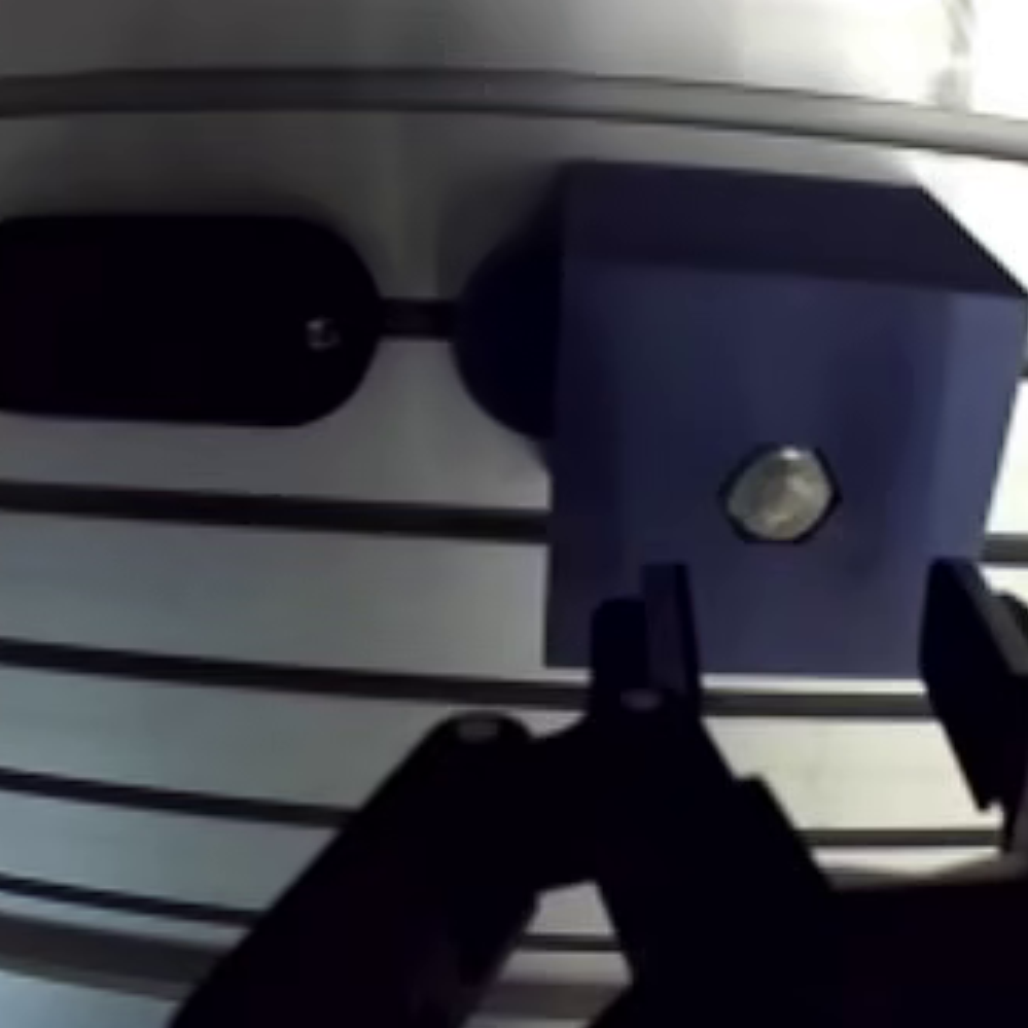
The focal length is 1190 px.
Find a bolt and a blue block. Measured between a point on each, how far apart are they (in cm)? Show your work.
Bolt: at (779, 489), depth ≈ 19.1 cm
Blue block: at (693, 297), depth ≈ 17.6 cm
Difference in the image plane ≈ 3.2 cm
Depth difference = 19.1 − 17.6 = 1.5 cm
Distance = √(difference in the image plane² + depth difference²) = √(3.2² + 1.5²) = 3.5 cm
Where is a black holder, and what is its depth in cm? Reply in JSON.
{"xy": [162, 319], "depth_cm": 23.7}
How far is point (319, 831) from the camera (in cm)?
32.6
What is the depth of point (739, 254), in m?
0.183
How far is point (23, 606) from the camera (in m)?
0.288
